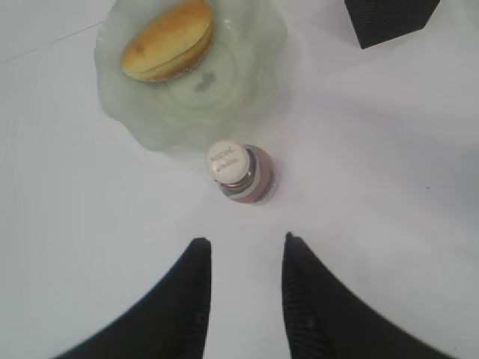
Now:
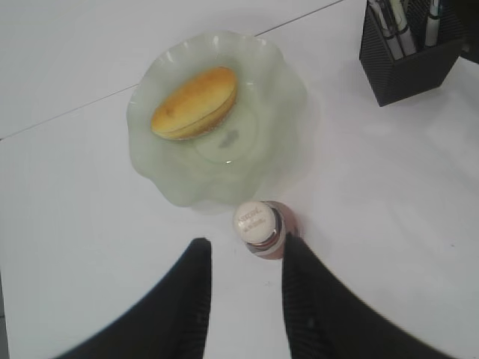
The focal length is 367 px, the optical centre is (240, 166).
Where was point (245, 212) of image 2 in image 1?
[218, 151]
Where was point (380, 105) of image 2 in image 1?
[362, 47]
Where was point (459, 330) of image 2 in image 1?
[425, 269]
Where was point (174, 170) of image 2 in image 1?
[146, 113]
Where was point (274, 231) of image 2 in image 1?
[248, 172]
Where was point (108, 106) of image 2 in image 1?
[75, 44]
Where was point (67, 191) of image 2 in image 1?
[35, 136]
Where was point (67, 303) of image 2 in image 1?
[41, 248]
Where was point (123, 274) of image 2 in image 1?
[97, 219]
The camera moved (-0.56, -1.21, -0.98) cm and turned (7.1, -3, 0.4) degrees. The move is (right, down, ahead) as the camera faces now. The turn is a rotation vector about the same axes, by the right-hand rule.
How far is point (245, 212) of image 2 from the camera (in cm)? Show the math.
Match in image 1: (218, 151)
Lens distortion: small
Without the rotation = (218, 151) rotated by (-7.1, 3, -0.4) degrees = (237, 197)
Shift in y = 197 - 212 = -15 px
Pixels from centre = 197 - 166 = 31 px
Depth = (focal length × move down - pixels from centre × move ahead) / shift = (367 × (-1.21) - 31 × (-0.98)) / (-15) = (-444.07 - (-30.38)) / (-15) = -413.69 / (-15) = 27.6 cm
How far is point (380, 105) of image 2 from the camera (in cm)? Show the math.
Match in image 1: (362, 47)
Lens distortion: small
Without the rotation = (362, 47) rotated by (-7.1, 3, -0.4) degrees = (379, 93)
Shift in y = 93 - 105 = -12 px
Pixels from centre = 93 - 166 = -73 px
Depth = (focal length × move down - pixels from centre × move ahead) / shift = (367 × (-1.21) - (-73) × (-0.98)) / (-12) = (-444.07 - 71.54) / (-12) = -515.61 / (-12) = 43.0 cm
